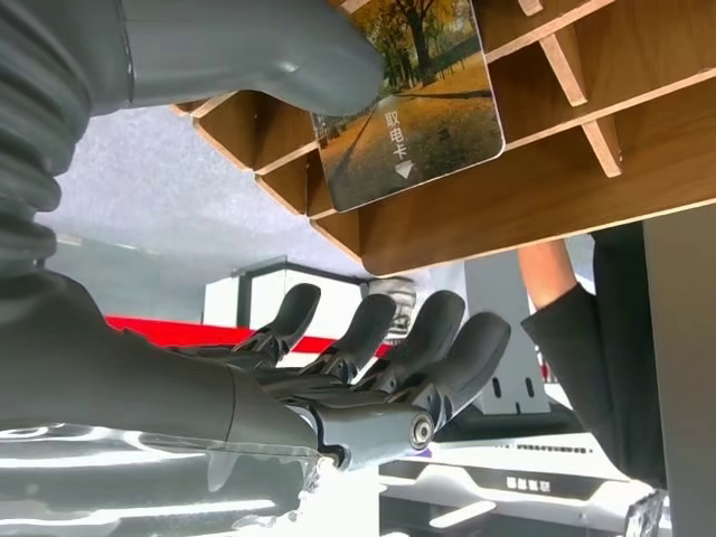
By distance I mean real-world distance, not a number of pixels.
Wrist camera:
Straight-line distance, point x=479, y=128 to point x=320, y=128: 1.8 in.
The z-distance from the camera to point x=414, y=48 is 4.4 in.
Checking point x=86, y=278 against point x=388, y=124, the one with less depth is point x=388, y=124.
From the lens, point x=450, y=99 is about 4.3 in away.
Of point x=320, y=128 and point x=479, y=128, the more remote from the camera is point x=320, y=128.
